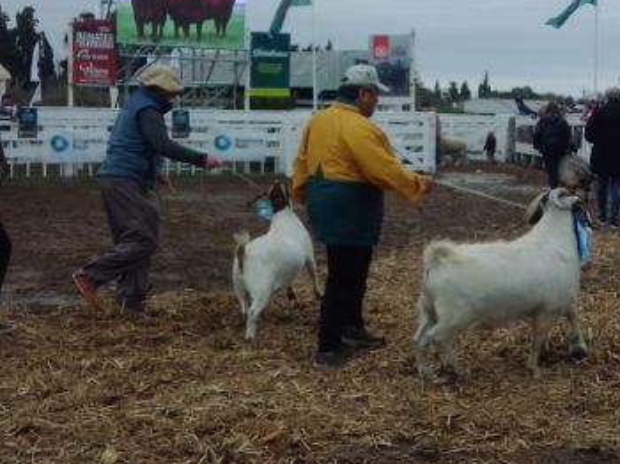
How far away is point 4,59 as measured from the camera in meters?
72.2

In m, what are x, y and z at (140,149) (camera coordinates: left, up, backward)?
(1.27, 0.62, -8.05)

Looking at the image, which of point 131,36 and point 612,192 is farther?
point 131,36

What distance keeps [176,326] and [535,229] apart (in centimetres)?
267

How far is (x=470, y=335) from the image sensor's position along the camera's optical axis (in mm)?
7648

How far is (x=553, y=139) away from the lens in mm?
16142

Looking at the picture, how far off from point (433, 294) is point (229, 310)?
2.62 meters

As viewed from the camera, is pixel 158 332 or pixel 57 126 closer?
pixel 158 332

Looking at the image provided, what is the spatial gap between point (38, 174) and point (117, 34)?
718 centimetres

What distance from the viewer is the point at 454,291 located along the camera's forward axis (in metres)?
6.19

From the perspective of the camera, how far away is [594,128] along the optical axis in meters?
14.0

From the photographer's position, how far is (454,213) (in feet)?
56.2

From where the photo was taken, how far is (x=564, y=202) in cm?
681

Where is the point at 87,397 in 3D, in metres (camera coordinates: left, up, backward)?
(1.21, -0.90, -5.95)

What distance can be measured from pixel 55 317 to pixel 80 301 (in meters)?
0.89

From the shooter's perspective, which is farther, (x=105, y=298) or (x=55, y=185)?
(x=55, y=185)

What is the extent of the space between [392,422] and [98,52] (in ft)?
74.3

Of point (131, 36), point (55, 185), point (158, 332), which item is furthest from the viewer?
point (131, 36)

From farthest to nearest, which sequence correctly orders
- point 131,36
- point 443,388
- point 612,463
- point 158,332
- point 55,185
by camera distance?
point 131,36, point 55,185, point 158,332, point 443,388, point 612,463

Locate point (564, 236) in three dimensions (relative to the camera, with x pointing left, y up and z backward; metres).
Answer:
(-1.57, -0.02, -6.78)

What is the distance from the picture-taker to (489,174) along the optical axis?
26.6 metres

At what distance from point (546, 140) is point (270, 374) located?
10639 mm

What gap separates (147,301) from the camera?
8.96 m
